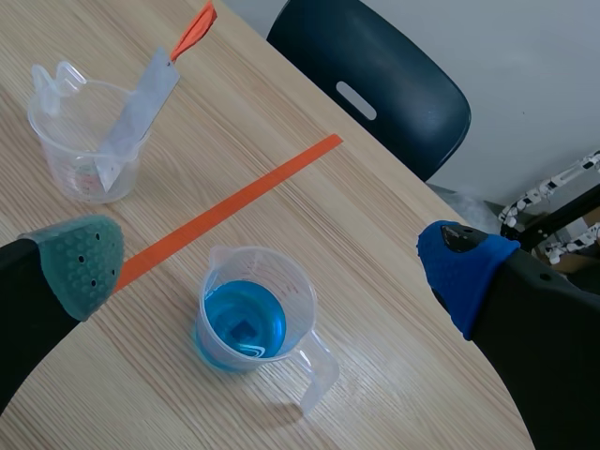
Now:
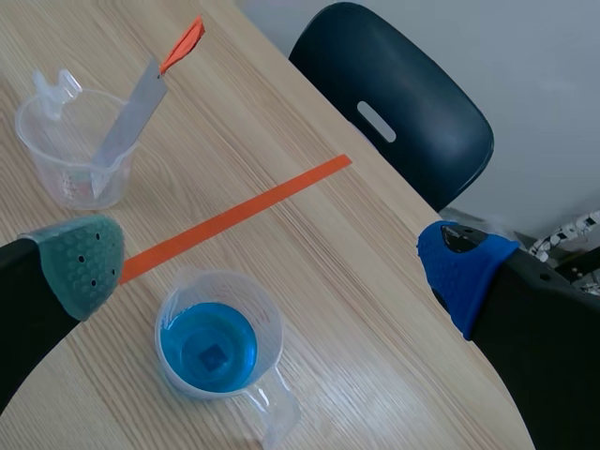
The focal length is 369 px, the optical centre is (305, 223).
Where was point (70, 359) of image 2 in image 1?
[108, 346]
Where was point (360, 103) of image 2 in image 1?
[339, 83]
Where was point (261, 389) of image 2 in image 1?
[302, 352]
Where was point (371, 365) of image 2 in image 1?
[385, 327]
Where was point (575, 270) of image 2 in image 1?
[540, 232]
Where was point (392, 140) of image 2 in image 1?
[373, 117]
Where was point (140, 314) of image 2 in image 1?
[167, 299]
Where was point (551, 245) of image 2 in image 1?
[518, 210]
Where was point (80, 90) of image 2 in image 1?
[83, 81]
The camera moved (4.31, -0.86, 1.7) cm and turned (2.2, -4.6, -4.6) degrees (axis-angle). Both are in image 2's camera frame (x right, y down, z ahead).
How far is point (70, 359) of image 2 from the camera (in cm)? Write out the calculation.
In image 1: (108, 346)
Lens distortion: small
Without the rotation = (108, 346) rotated by (-2.2, 4.6, 4.6) degrees = (133, 342)
Disparity in x = 133 − 70 = 63 px
Pixels from centre = 133 − 305 = -172 px
Depth = (focal length × move right − pixels from centre × move ahead) ÷ disparity = (369 × 4.31 − (-172) × 1.7) ÷ 63 = (1590.39 − (-292.4)) ÷ 63 = 1882.79 ÷ 63 = 29.9 cm
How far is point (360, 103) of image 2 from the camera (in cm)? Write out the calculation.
In image 1: (339, 83)
Lens distortion: small
Without the rotation = (339, 83) rotated by (-2.2, 4.6, 4.6) degrees = (379, 102)
Disparity in x = 379 − 360 = 19 px
Pixels from centre = 379 − 305 = 74 px
Depth = (focal length × move right − pixels from centre × move ahead) ÷ disparity = (369 × 4.31 − 74 × 1.7) ÷ 19 = (1590.39 − 125.8) ÷ 19 = 1464.59 ÷ 19 = 77.1 cm
